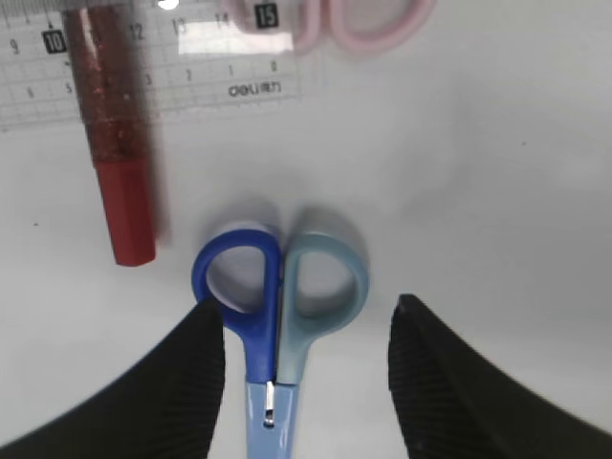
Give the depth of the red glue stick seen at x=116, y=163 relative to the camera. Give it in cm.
12.4
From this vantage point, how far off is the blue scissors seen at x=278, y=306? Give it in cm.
14.9
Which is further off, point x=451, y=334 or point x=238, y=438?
point x=238, y=438
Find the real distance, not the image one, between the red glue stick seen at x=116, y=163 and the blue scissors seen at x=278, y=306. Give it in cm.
6.4
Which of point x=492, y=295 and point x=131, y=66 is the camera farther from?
point x=492, y=295
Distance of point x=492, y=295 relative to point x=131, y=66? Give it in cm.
12.0
